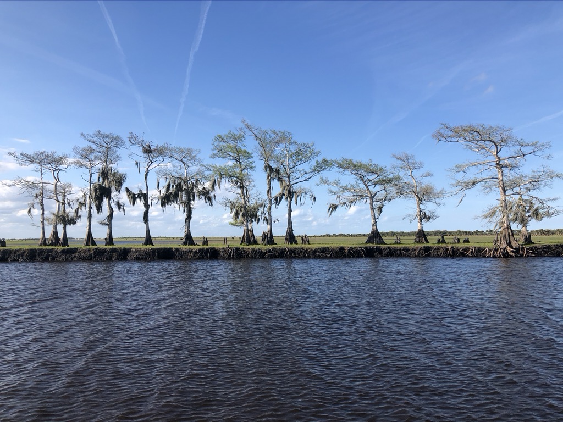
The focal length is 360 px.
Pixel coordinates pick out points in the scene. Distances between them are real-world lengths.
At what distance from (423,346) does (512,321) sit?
17.0ft

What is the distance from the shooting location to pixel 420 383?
27.0 feet

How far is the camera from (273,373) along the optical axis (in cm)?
893

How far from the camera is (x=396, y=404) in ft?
24.0

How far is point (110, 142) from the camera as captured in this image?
48.3 meters

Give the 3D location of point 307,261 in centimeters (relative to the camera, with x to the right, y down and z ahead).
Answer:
(287, 564, 4012)

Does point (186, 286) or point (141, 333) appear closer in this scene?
point (141, 333)

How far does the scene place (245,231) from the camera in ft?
162

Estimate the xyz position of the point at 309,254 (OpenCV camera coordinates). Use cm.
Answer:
(342, 521, 4319)

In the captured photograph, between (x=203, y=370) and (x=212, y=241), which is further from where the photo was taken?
(x=212, y=241)

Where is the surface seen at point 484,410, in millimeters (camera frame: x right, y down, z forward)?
(3994, 3918, 7031)

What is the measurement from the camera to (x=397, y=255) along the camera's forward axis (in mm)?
43875

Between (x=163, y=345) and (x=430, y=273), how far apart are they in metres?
23.1

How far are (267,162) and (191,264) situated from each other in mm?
18047

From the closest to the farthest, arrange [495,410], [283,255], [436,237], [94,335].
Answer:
[495,410] → [94,335] → [283,255] → [436,237]

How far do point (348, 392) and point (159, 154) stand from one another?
151 ft

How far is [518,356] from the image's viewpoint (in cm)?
986

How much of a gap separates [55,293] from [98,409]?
1610 cm

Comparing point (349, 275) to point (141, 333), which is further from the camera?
point (349, 275)

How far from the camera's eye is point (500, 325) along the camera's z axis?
1298cm

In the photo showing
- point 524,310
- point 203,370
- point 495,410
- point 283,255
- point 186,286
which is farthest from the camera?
point 283,255

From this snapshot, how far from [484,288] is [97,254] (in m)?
40.7

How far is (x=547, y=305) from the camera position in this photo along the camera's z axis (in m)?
16.0
